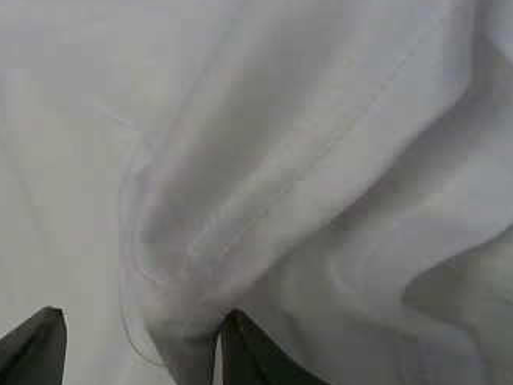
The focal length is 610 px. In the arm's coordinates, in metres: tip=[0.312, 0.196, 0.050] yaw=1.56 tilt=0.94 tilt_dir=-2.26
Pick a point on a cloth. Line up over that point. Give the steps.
Cloth: at (267, 98)
Where the gripper would land: (154, 316)
Gap right in the picture ≈ 0.018 m
Gap up in the picture ≈ 0.052 m
Picture right, in the arm's axes = (cos(yaw), sin(yaw)) = (cos(1.56), sin(1.56)) = (0.011, 1.000)
Picture up, in the arm's axes = (-sin(yaw), cos(yaw)) = (-1.000, 0.011)
Move = gap right · picture right + gap up · picture up = 0.018 · (0.011, 1.000) + 0.052 · (-1.000, 0.011) = (-0.052, 0.019) m
Goal = tip + move = (0.312, 0.196) + (-0.052, 0.019) = (0.260, 0.215) m
Distance to move = √((-0.052)² + 0.019²) = 0.055 m
Lined up before moving (within 0.02 m)? 0.055 ≥ 0.02, so no
